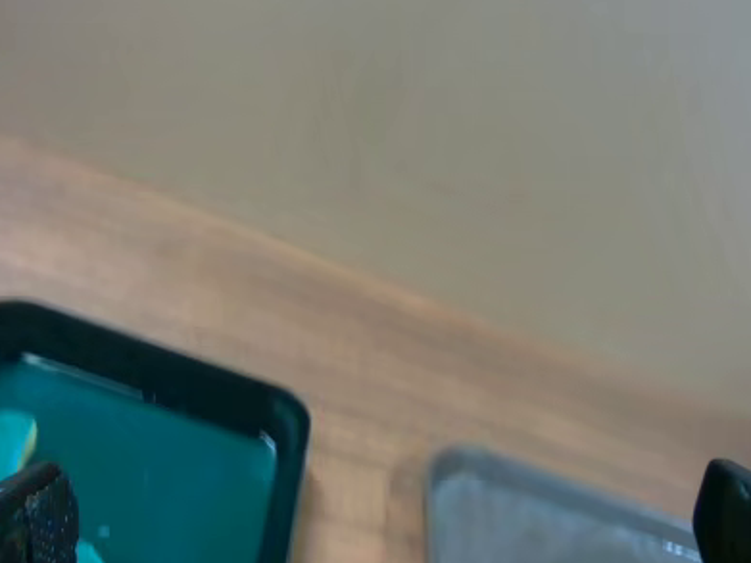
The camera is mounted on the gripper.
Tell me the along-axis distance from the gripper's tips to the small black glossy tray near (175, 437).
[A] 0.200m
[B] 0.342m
A
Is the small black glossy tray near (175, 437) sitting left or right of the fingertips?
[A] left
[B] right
A
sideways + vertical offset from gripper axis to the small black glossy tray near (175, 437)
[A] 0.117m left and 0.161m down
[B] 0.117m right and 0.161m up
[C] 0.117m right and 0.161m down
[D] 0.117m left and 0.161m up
A
